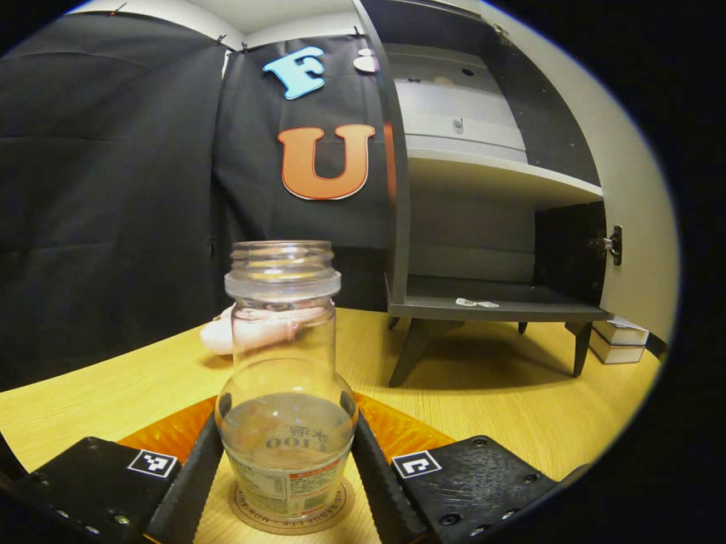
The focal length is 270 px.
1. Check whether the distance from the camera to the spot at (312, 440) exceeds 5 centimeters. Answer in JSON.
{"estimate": true}
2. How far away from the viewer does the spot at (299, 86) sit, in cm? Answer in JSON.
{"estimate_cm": 70.9}
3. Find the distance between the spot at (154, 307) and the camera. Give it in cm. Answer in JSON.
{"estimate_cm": 57.3}
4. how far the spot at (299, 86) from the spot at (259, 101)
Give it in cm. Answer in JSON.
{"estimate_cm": 15.8}
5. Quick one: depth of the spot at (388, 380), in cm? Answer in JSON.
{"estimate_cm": 32.6}
